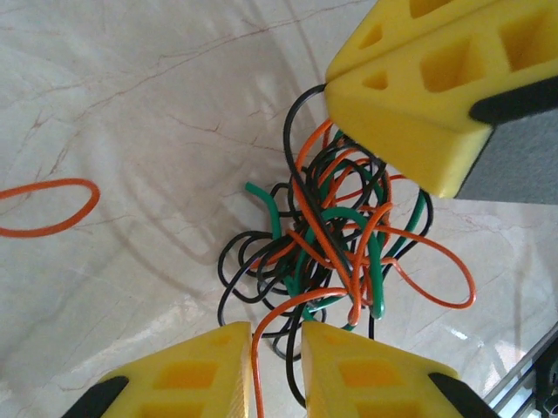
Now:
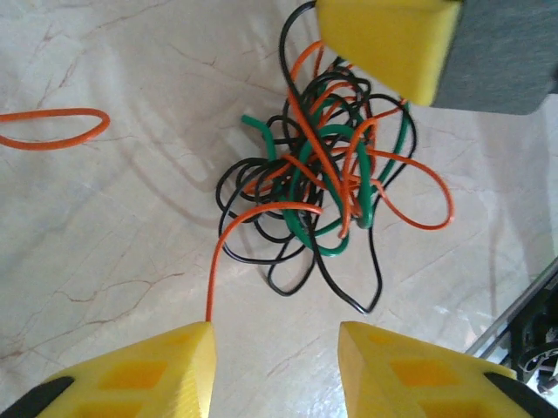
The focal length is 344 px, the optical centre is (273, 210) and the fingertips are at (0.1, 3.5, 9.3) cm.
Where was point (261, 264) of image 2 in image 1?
[266, 337]
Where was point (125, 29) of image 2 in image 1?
[121, 104]
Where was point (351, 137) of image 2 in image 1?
[363, 228]
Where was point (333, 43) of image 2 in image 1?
[343, 125]
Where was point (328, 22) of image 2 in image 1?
[337, 107]
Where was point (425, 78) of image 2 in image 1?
[447, 179]
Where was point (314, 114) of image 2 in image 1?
[322, 186]
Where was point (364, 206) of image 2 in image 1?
[375, 297]
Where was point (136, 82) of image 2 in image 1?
[132, 158]
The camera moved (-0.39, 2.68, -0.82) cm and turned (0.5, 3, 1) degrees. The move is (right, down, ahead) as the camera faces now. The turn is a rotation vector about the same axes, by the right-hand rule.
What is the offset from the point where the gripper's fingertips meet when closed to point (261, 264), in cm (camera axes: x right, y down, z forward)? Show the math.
In image 1: (266, 337)
Lens distortion: small
With the camera's turn undone = (266, 337) rotated by (-0.5, -3, -1) degrees = (250, 341)
Disparity in y = 341 − 264 = 77 px
Pixels from centre = 341 − 210 = 131 px
Depth = (focal length × move down − pixels from centre × move ahead) / disparity = (344 × 2.68 − 131 × (-0.82)) / 77 = (921.92 − (-107.42)) / 77 = 1029.34 / 77 = 13.4 cm
Right of the camera = (x − centre x) × depth / focal length = (261 − 273) × 13.4 / 344 = -0.5 cm
Down from the camera = (y − centre y) × depth / focal length = (264 − 210) × 13.4 / 344 = 2.1 cm
From the fingertips = (right, down, depth) − fingertips = (-0.5, 2.1, 13.4) − (0.1, 3.5, 9.3) = (-0.6, -1.4, 4.1) cm
Between the fingers? no
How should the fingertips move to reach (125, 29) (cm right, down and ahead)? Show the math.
In image 1: (121, 104)
Lens distortion: small
With the camera's turn undone = (121, 104) rotated by (-0.5, -3, -1) degrees = (98, 108)
Disparity in y = 108 − 29 = 79 px
Pixels from centre = 108 − 210 = -102 px
Depth = (focal length × move down − pixels from centre × move ahead) / disparity = (344 × 2.68 − (-102) × (-0.82)) / 79 = (921.92 − 83.64) / 79 = 838.28 / 79 = 10.6 cm
Right of the camera ≈ -4.7 cm
Down from the camera ≈ -5.7 cm
From the fingertips = (right, down, depth) − fingertips = (-4.7, -5.7, 10.6) − (0.1, 3.5, 9.3) = (-4.8, -9.2, 1.3) cm
Between the fingers? no
